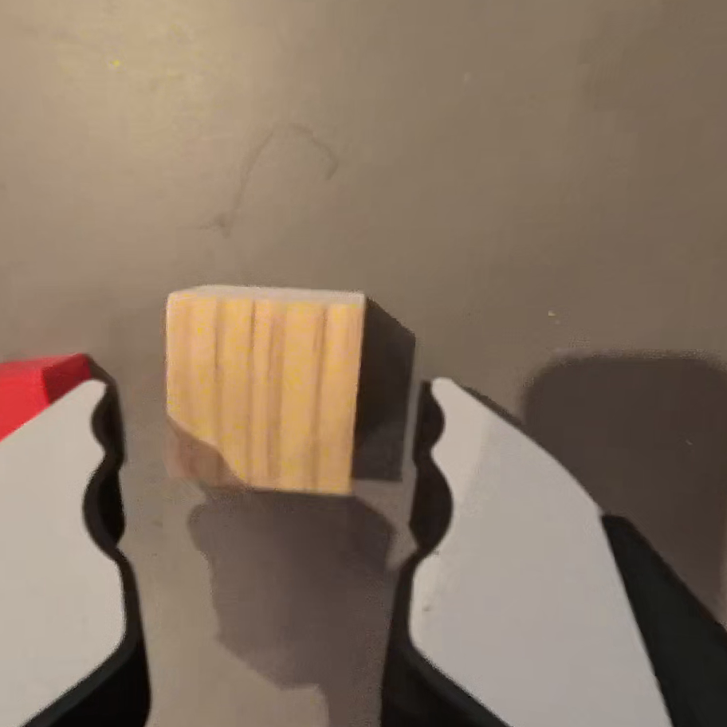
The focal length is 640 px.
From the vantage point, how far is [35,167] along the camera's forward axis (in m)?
0.16

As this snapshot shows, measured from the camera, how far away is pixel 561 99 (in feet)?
0.51

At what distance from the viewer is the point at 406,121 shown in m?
0.15

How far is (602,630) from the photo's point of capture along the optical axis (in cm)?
7.5

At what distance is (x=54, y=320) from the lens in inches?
6.38

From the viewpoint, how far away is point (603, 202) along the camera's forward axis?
0.521 ft

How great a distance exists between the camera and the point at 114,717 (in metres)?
0.06

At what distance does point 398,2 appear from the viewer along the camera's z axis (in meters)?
0.15

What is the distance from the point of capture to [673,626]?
0.252ft
